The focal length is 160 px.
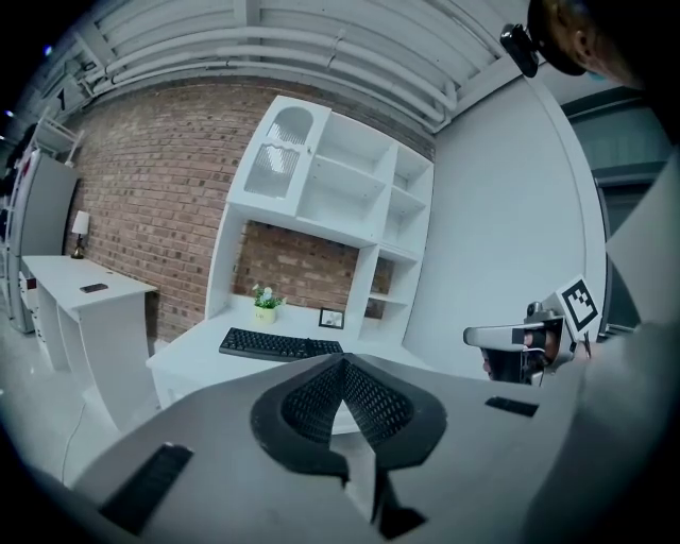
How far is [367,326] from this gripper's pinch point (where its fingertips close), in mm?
1003

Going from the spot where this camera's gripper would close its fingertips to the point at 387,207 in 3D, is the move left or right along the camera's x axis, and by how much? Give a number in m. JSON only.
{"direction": "right", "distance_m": 0.230}

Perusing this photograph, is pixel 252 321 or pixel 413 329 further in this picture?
pixel 413 329

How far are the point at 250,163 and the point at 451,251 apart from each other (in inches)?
48.87

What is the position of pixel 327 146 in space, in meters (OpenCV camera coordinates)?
(-0.075, -0.757, 0.811)

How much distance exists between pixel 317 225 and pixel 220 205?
0.66 meters

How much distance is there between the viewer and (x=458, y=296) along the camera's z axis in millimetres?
834

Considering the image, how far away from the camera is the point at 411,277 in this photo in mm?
868

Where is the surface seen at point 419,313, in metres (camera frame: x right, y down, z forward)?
(0.574, 0.303, 1.078)

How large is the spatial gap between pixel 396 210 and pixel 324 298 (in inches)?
29.39

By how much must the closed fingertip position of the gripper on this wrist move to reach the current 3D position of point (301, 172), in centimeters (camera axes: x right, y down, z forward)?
(-17.7, -48.7, 50.9)

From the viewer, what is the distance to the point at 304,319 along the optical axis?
89.8 centimetres

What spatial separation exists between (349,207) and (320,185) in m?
0.22

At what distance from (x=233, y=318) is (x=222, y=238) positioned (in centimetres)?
37.5

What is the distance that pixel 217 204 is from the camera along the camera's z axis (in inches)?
30.96

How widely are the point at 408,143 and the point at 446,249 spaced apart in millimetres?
918

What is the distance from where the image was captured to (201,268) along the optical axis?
2.601ft

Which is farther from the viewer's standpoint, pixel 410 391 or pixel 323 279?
pixel 323 279

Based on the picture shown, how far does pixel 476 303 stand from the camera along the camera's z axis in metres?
0.72

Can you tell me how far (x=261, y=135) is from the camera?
1.781 feet

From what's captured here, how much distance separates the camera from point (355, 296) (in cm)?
87.9

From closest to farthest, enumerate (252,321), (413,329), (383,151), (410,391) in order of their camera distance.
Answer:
(410,391) < (252,321) < (383,151) < (413,329)

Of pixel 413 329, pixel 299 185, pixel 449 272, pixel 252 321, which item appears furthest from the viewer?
pixel 413 329

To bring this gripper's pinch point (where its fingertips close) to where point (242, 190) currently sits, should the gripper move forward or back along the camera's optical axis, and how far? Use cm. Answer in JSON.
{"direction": "forward", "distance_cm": 44.9}

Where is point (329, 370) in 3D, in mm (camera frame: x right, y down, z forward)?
(-6, 59, 88)

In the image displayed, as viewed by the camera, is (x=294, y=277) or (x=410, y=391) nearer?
(x=410, y=391)

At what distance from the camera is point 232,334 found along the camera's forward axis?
0.49 m
